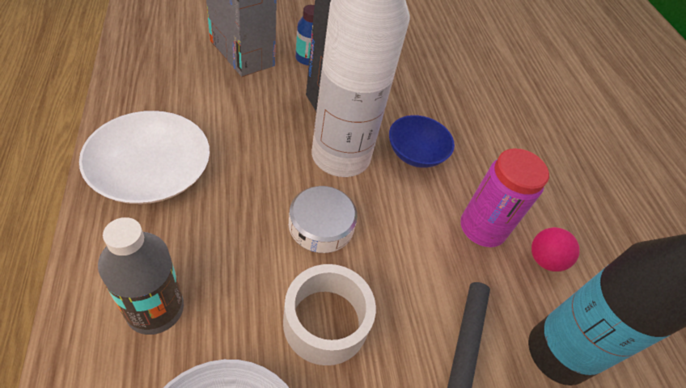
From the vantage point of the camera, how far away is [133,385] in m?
0.471

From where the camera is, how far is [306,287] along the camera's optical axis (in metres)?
0.529

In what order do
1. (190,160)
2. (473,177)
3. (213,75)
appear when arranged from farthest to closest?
(213,75), (473,177), (190,160)

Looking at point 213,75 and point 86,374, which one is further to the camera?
point 213,75

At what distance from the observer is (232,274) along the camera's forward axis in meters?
0.557

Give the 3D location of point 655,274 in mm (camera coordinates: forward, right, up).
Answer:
(385, 254, -65)

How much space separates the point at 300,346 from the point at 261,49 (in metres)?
0.475

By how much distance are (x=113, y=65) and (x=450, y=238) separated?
57.7cm

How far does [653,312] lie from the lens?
0.391 meters

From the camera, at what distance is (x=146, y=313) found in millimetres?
460

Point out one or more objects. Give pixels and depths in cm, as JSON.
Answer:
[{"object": "bowl", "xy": [144, 157], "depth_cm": 63.9}, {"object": "jar", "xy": [504, 196], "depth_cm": 54.7}]

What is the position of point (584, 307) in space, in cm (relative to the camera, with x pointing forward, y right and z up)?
(45.7, 23.3, -11.0)

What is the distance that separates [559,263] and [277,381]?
14.48 inches

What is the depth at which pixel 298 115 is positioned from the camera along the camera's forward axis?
73.2 cm

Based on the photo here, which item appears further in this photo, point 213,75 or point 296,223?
point 213,75

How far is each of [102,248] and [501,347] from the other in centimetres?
47.9

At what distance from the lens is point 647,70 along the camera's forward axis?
3.099ft

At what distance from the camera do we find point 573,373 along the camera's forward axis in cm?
50.5
